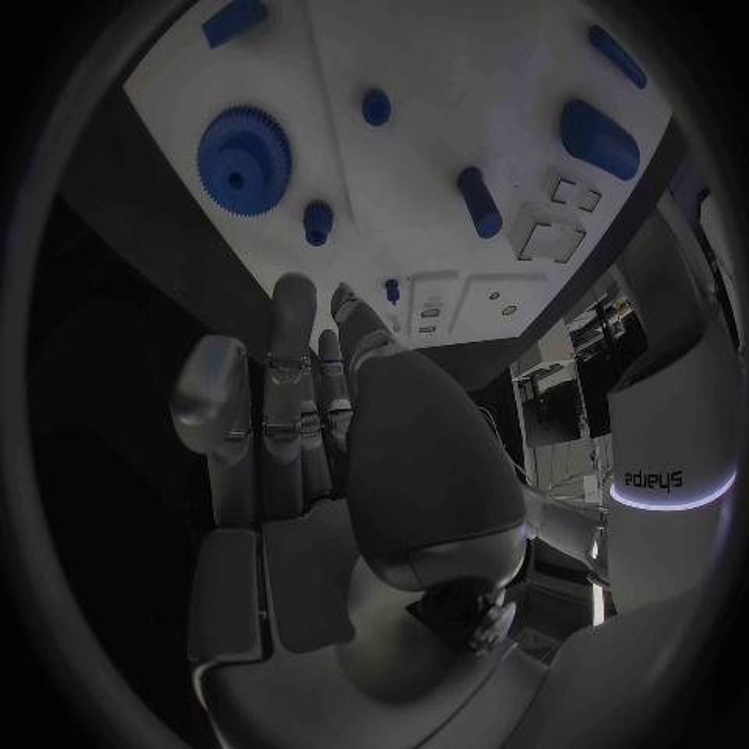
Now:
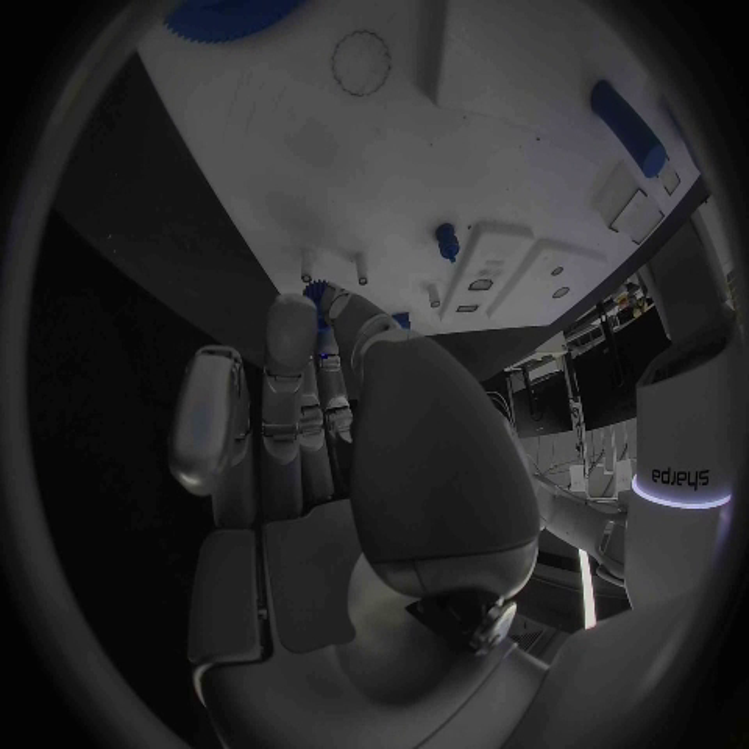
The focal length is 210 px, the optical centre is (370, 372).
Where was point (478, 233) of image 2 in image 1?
[413, 282]
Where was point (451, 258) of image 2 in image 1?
[393, 302]
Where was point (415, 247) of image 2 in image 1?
[374, 294]
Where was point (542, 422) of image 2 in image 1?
[550, 431]
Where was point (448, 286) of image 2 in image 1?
[407, 315]
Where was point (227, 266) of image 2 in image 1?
[258, 308]
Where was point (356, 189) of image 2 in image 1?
[329, 270]
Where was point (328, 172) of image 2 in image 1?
[312, 264]
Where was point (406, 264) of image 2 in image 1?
[371, 304]
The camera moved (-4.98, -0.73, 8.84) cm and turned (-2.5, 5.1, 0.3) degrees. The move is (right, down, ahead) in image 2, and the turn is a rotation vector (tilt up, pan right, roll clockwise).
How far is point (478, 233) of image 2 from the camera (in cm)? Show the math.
In image 1: (413, 282)
Lens distortion: too large to triangulate
Estimated depth: about 12.5 cm
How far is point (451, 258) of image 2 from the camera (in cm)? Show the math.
In image 1: (393, 302)
Lens distortion: too large to triangulate
Estimated depth: about 12.7 cm
